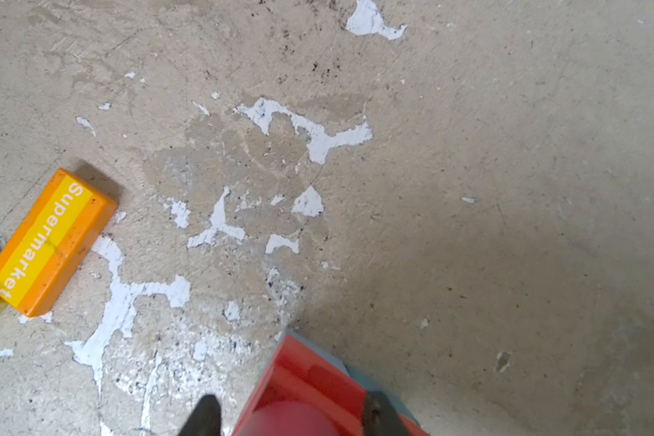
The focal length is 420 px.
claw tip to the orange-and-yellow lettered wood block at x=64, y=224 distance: 0.143 m.
